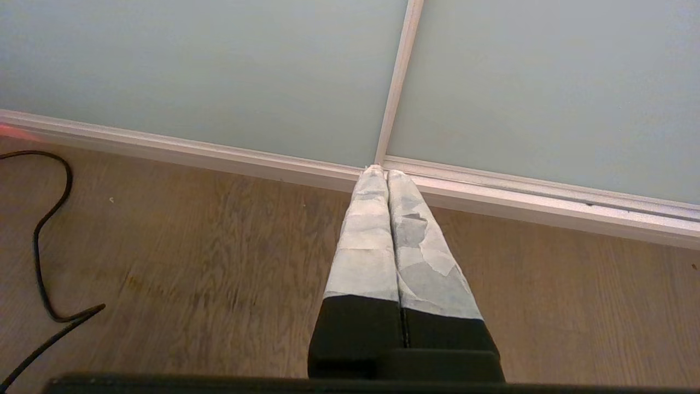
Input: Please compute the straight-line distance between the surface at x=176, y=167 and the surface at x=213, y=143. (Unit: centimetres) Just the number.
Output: 12.0
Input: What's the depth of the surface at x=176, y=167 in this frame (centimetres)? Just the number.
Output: 78.0
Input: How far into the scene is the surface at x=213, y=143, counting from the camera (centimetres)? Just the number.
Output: 73.0
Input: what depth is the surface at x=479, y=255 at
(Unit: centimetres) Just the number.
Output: 73.6
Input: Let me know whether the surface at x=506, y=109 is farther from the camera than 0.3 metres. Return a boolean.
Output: true
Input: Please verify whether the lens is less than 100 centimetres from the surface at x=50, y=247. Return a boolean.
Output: true
